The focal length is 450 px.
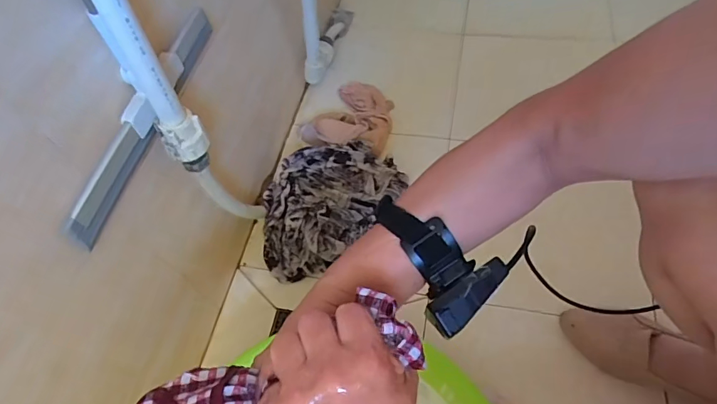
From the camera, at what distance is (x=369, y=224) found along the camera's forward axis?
0.70 meters

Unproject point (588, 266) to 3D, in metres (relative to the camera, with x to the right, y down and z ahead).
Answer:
(0.342, 0.096, 0.677)

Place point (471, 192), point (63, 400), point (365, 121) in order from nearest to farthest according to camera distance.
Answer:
point (471, 192) < point (63, 400) < point (365, 121)

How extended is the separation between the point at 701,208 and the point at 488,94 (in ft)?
2.90

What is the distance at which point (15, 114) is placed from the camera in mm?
343

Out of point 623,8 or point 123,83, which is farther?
point 623,8

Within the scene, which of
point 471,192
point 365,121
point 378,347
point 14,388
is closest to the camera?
point 378,347

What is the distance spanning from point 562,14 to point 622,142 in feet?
3.27

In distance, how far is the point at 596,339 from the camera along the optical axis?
58.2 centimetres

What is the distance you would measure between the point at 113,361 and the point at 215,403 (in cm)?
24.8

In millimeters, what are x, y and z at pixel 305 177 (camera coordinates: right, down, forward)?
(-86, -40, 742)

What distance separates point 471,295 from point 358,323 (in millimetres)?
107

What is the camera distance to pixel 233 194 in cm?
65.3

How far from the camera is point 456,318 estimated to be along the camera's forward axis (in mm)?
342

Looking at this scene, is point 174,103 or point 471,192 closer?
point 471,192

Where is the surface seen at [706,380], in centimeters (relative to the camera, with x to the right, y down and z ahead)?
(37.9, 19.5, 49.7)

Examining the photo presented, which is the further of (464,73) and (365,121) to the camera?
(464,73)

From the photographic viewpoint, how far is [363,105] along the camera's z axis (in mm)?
849

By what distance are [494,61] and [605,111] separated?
813mm

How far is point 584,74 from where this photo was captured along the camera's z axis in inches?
12.39

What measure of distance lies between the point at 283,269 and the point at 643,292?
53.1 centimetres

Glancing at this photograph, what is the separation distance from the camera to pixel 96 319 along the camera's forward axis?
1.477 ft

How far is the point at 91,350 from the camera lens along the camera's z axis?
44.3 cm
